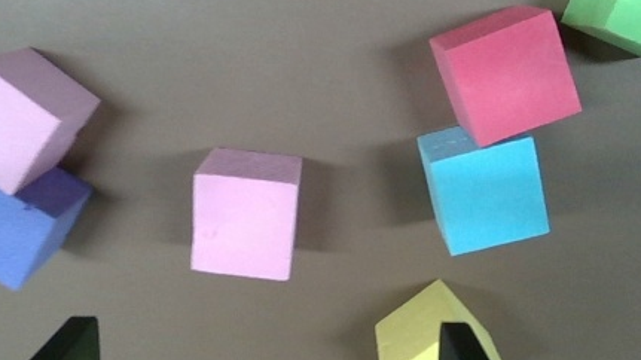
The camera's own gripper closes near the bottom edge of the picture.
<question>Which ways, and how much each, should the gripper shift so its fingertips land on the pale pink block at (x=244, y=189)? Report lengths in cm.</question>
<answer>2.6 to the left; 1.4 up; 17.6 forward</answer>
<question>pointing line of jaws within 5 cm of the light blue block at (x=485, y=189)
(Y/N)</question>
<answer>N</answer>
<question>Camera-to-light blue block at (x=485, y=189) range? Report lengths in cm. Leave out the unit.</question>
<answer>33.3</answer>
